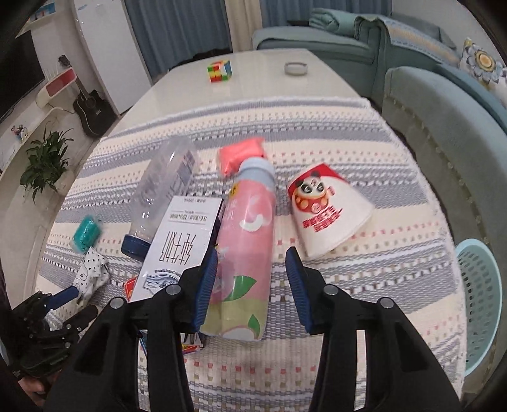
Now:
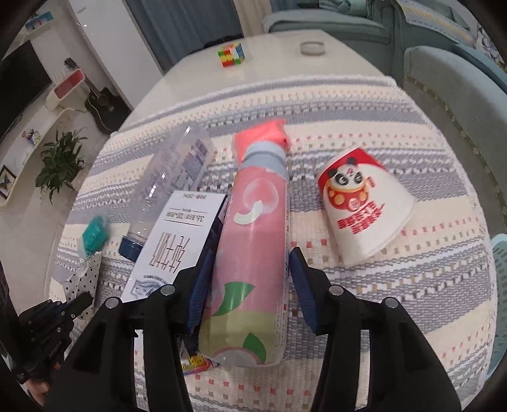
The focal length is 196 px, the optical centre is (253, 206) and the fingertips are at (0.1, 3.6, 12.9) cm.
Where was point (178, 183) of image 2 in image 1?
[175, 189]
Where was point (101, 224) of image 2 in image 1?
[93, 223]
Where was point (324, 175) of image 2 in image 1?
[292, 185]
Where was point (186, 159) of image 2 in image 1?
[180, 168]
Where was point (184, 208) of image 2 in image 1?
[187, 210]
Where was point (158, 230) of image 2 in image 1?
[164, 230]
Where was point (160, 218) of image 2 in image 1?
[164, 219]
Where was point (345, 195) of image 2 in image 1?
[309, 200]
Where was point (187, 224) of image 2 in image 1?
[191, 223]
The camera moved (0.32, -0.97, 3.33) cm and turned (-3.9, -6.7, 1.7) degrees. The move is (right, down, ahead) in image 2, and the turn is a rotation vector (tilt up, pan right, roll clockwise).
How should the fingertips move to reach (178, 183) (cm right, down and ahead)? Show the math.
In image 1: (175, 189)
Lens distortion: too large to triangulate
Depth ≈ 17.5 cm
Right of the camera ≈ -7.2 cm
Down from the camera ≈ -2.1 cm
Offset = (right, down, depth) - fingertips = (-7.2, -2.1, 17.5) - (0.1, 3.6, 12.9) = (-7.3, -5.7, 4.6) cm
Would closing now pinch that exact spot? no
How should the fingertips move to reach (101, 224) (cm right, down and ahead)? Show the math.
In image 1: (93, 223)
Lens distortion: too large to triangulate
Depth ≈ 20.7 cm
Right of the camera ≈ -20.8 cm
Down from the camera ≈ 2.5 cm
Offset = (right, down, depth) - fingertips = (-20.8, 2.5, 20.7) - (0.1, 3.6, 12.9) = (-20.9, -1.1, 7.8) cm
Would closing now pinch that exact spot? no
